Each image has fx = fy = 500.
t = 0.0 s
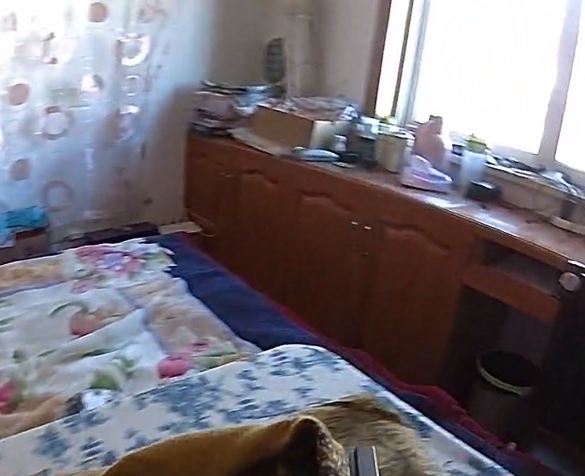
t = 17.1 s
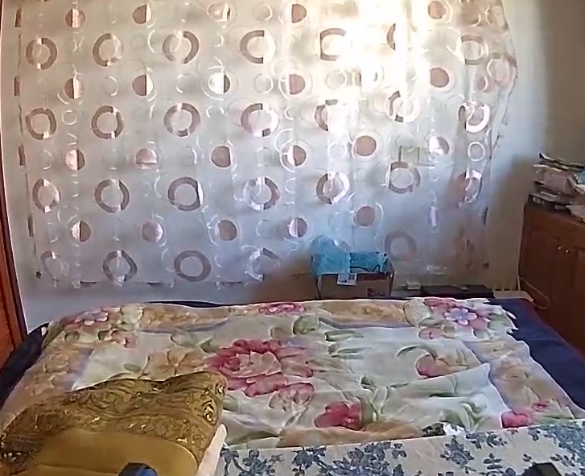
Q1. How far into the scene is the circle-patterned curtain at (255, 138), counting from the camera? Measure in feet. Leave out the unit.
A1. 6.7

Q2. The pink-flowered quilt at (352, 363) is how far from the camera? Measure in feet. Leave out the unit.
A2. 3.8

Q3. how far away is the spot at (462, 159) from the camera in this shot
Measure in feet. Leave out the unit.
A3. 7.0

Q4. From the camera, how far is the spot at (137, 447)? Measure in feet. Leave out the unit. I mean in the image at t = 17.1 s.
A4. 1.1

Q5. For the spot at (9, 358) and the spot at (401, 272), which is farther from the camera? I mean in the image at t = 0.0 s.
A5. spot at (401, 272)

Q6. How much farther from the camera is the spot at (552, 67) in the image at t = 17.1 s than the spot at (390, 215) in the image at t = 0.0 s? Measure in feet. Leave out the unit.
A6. 1.9

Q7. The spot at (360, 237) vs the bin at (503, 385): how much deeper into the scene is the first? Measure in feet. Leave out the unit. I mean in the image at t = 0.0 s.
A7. 0.9

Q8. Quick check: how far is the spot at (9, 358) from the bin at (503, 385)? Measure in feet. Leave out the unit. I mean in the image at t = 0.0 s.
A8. 4.3

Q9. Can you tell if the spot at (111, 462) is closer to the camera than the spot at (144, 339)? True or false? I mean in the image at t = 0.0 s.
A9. true

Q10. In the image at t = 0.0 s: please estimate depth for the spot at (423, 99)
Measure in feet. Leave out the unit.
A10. 6.4

